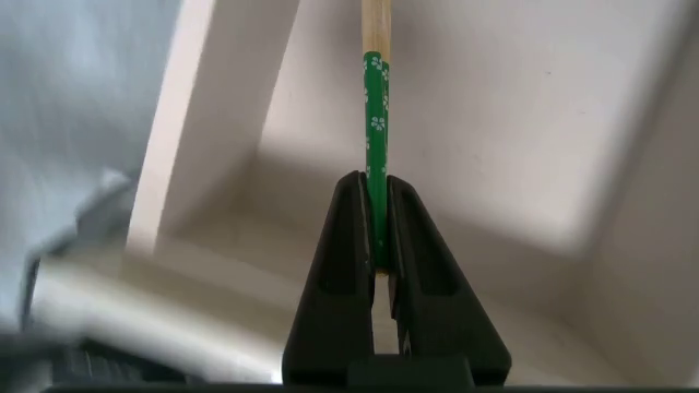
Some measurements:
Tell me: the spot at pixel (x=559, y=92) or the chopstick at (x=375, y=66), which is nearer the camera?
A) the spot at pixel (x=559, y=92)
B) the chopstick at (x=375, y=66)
B)

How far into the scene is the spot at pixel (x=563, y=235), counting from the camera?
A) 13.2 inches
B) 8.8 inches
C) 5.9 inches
A)

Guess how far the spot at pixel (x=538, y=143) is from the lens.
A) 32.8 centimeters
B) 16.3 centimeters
A)

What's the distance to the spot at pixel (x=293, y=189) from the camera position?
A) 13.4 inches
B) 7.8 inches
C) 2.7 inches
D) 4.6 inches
A)

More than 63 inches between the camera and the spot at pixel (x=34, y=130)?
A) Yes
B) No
B)

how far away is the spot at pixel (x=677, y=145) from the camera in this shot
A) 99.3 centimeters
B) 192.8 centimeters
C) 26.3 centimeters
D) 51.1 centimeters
C)

